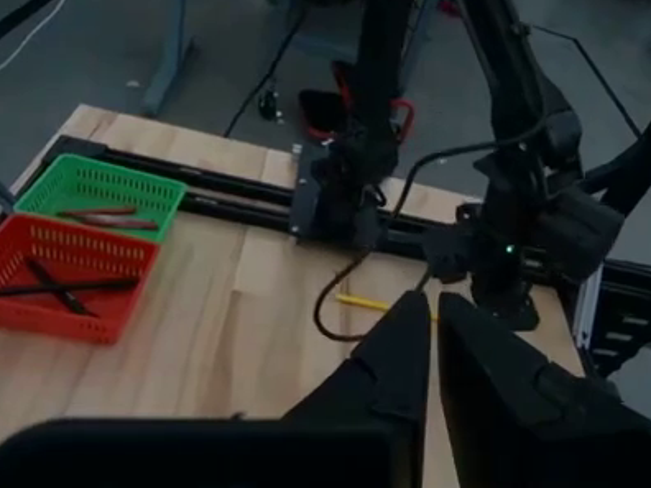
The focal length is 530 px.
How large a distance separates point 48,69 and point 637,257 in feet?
9.164

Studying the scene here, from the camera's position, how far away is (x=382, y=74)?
0.595 m

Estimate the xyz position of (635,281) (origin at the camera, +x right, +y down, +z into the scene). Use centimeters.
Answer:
(51.1, 6.3, 82.2)

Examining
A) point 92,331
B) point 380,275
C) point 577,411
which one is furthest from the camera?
point 380,275

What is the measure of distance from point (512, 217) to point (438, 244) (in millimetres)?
91

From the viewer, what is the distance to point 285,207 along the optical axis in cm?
77.7

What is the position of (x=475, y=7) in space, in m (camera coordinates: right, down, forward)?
(0.139, -0.219, 0.472)

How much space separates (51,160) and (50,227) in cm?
16.5

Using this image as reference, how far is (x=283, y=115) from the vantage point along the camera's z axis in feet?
8.061

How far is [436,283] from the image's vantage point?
743 millimetres

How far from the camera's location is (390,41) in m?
0.572

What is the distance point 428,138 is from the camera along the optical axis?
277.0 cm

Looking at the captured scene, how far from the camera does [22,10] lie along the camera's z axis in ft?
8.732

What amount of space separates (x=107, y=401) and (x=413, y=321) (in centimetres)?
51.3

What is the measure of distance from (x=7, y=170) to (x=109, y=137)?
4.409 ft

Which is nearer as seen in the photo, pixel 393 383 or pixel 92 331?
pixel 393 383

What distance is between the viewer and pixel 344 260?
739 mm

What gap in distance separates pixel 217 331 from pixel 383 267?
24.9 centimetres

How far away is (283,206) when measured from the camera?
77.8 cm

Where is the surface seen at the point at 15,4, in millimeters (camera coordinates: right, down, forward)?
(-1464, -1146, 2686)

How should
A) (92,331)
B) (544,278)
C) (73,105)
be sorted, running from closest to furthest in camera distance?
(92,331) < (544,278) < (73,105)

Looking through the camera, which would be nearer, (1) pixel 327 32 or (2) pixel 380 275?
(2) pixel 380 275

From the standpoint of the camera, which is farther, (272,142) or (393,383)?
(272,142)
